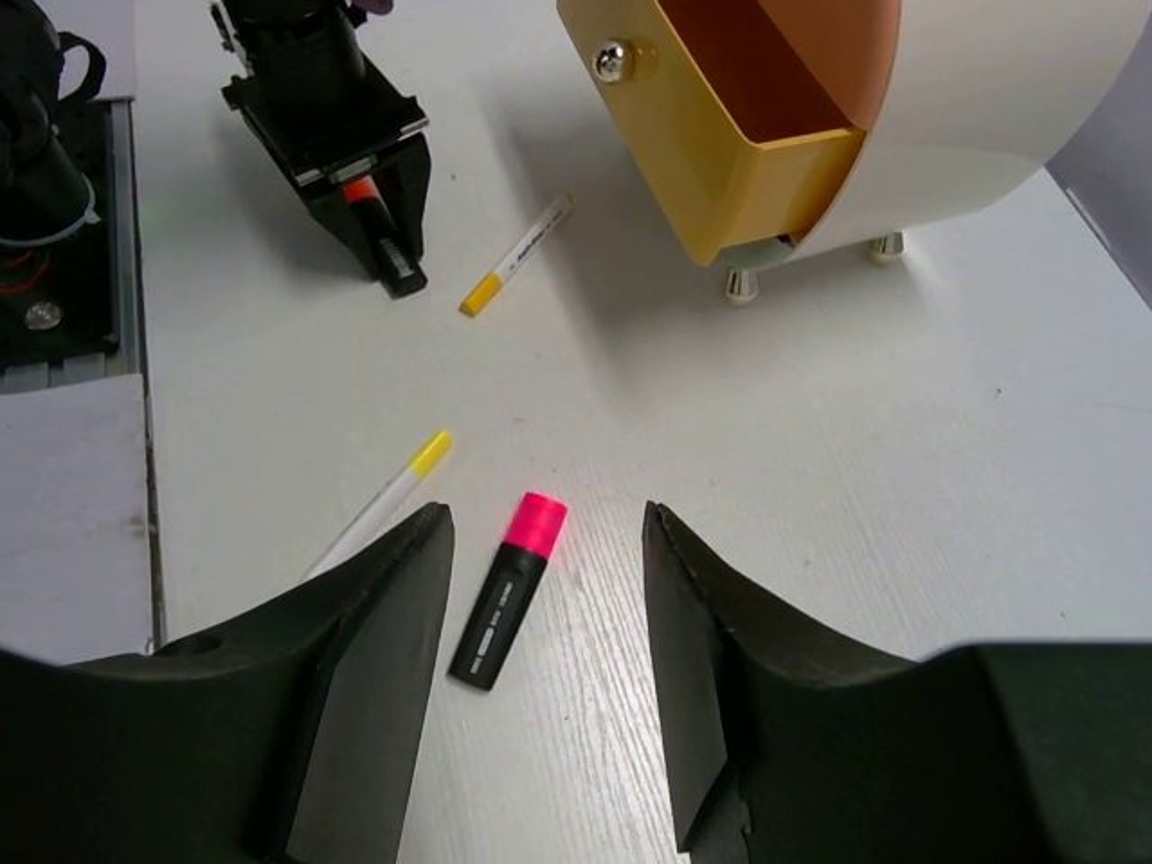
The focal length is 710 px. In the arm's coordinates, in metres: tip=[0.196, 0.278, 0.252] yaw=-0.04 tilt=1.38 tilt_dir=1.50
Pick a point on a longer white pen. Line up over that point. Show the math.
Longer white pen: at (414, 472)
Spot straight below the gripper: (502, 692)
Offset right in the image ≈ -0.056 m
Offset up in the image ≈ 0.115 m
Image right, in the arm's axes = (cos(yaw), sin(yaw)) = (cos(-0.04), sin(-0.04)) = (0.999, -0.040)
Image up, in the arm's axes = (-sin(yaw), cos(yaw)) = (0.040, 0.999)
Move = offset right × image right + offset up × image up = -0.056 × (0.999, -0.040) + 0.115 × (0.040, 0.999) = (-0.051, 0.117) m
New position = tip + move = (0.196, 0.278) + (-0.051, 0.117) = (0.145, 0.395) m
Distance to move = √((-0.051)² + 0.117²) = 0.128 m
Lined up to begin with (within 0.02 m)? 0.128 ≥ 0.02, so no
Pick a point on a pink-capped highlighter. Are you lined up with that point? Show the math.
Pink-capped highlighter: at (530, 540)
Spot straight below the gripper: (502, 692)
Offset right in the image ≈ 0.010 m
Offset up in the image ≈ 0.075 m
Image right, in the arm's axes = (cos(yaw), sin(yaw)) = (cos(-0.04), sin(-0.04)) = (0.999, -0.040)
Image up, in the arm's axes = (-sin(yaw), cos(yaw)) = (0.040, 0.999)
Move = offset right × image right + offset up × image up = 0.010 × (0.999, -0.040) + 0.075 × (0.040, 0.999) = (0.013, 0.075) m
New position = tip + move = (0.196, 0.278) + (0.013, 0.075) = (0.209, 0.353) m
Distance to move = √(0.013² + 0.075²) = 0.076 m
Lined up (within 0.02 m)? 0.076 ≥ 0.02, so no
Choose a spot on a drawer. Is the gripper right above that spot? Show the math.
Drawer: at (746, 152)
Spot straight below the gripper: (502, 692)
Offset right in the image ≈ 0.088 m
Offset up in the image ≈ 0.203 m
Image right, in the arm's axes = (cos(yaw), sin(yaw)) = (cos(-0.04), sin(-0.04)) = (0.999, -0.040)
Image up, in the arm's axes = (-sin(yaw), cos(yaw)) = (0.040, 0.999)
Move = offset right × image right + offset up × image up = 0.088 × (0.999, -0.040) + 0.203 × (0.040, 0.999) = (0.096, 0.199) m
New position = tip + move = (0.196, 0.278) + (0.096, 0.199) = (0.292, 0.477) m
Distance to move = √(0.096² + 0.199²) = 0.221 m
Lined up (within 0.02 m)? 0.221 ≥ 0.02, so no
